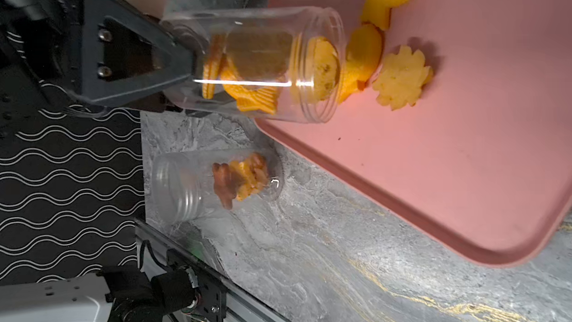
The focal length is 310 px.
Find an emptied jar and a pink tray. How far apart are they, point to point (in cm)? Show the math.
Emptied jar: pixel (270, 55), depth ≈ 17.7 cm
Pink tray: pixel (547, 21), depth ≈ 17.9 cm
Difference across the image ≈ 16.4 cm
Depth difference = 17.9 − 17.7 = 0.2 cm
Straight-line distance = √(difference across the image² + depth difference²) = √(16.4² + 0.2²) = 16.4 cm
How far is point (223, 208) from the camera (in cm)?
33.1
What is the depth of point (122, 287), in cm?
44.7
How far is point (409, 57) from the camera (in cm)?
22.4
